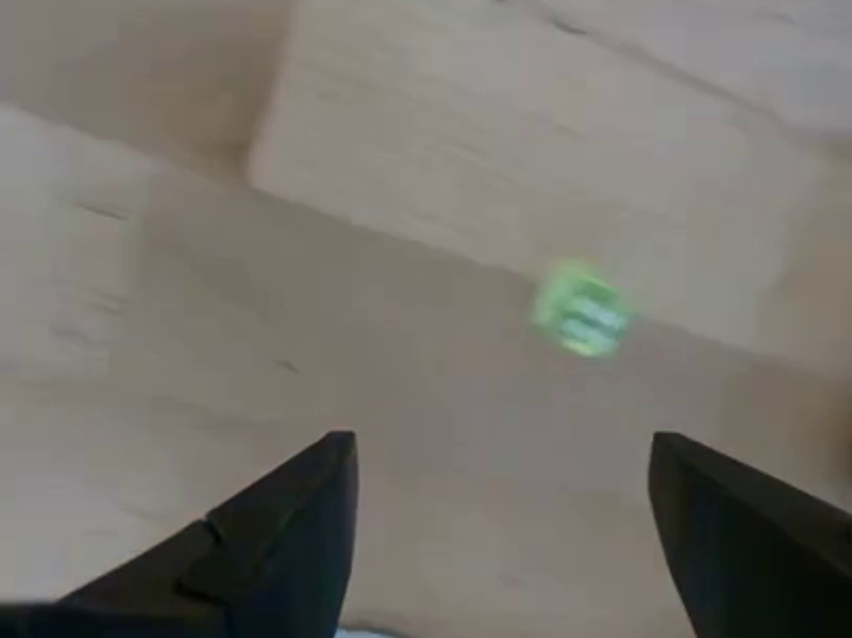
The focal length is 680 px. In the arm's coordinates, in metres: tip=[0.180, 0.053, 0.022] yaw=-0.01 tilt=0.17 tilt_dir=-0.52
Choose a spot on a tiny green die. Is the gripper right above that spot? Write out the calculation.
Tiny green die: at (580, 310)
Going straight down, the gripper lands at: (467, 346)
Offset right in the image ≈ 0.026 m
Offset up in the image ≈ 0.006 m
Image right, in the arm's axes = (cos(yaw), sin(yaw)) = (cos(-0.01), sin(-0.01)) = (1.000, -0.010)
Image up, in the arm's axes = (-sin(yaw), cos(yaw)) = (0.010, 1.000)
Move = offset right · image right + offset up · image up = 0.026 · (1.000, -0.010) + 0.006 · (0.010, 1.000) = (0.026, 0.006) m
Target = tip + move = (0.180, 0.053) + (0.026, 0.006) = (0.206, 0.059) m
Distance to move = √(0.026² + 0.006²) = 0.027 m
Lined up (within 0.02 m)? 0.027 ≥ 0.02, so no
